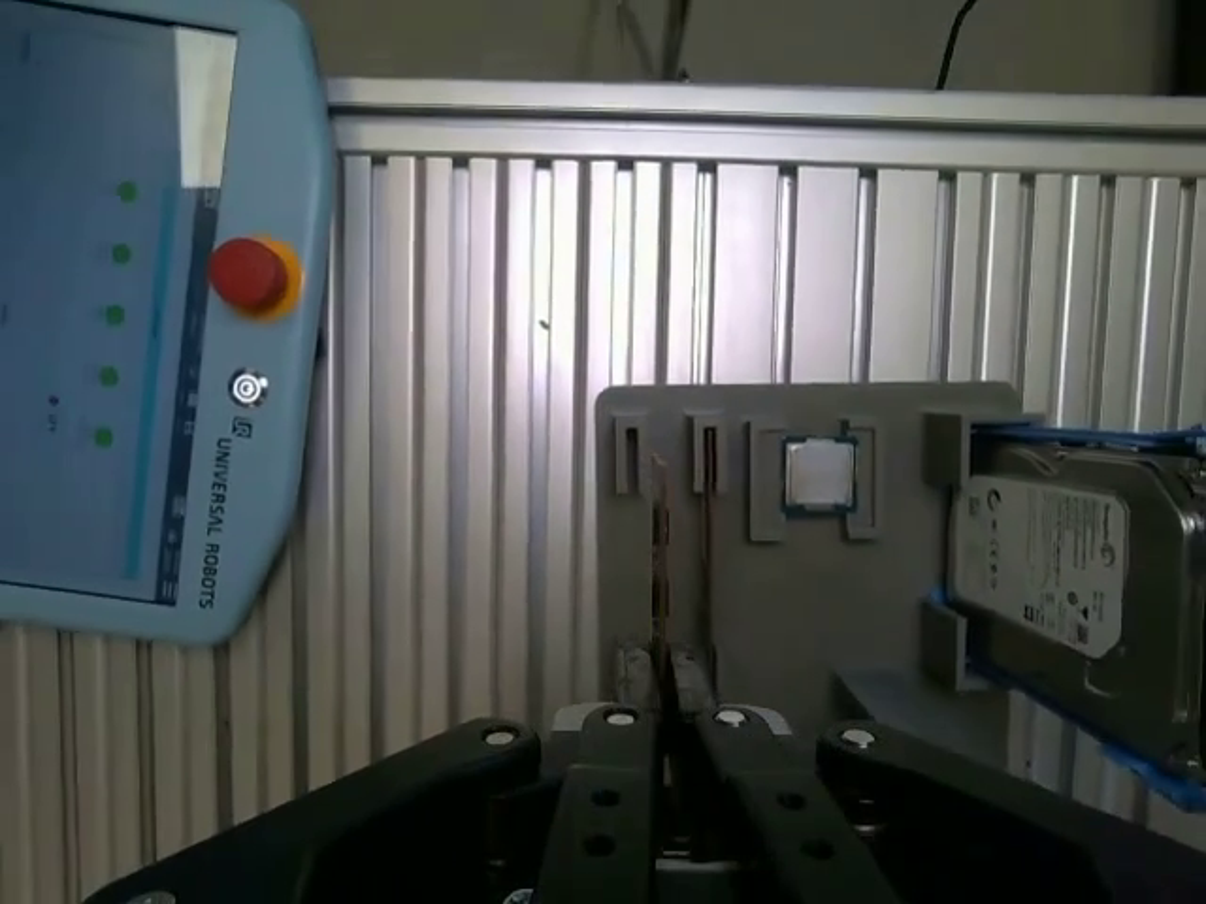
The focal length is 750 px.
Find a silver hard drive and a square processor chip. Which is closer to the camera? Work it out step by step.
Silver hard drive: at (1065, 567), depth ~ 27.6 cm
Square processor chip: at (814, 477), depth ~ 35.3 cm
Compare the depths: 27.6 < 35.3
Answer: silver hard drive
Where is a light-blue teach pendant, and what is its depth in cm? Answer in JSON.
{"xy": [114, 321], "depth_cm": 33.5}
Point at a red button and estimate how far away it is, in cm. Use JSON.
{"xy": [251, 274], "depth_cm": 31.1}
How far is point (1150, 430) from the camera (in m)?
0.371
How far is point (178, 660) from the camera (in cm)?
37.7
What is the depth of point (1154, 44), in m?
0.389
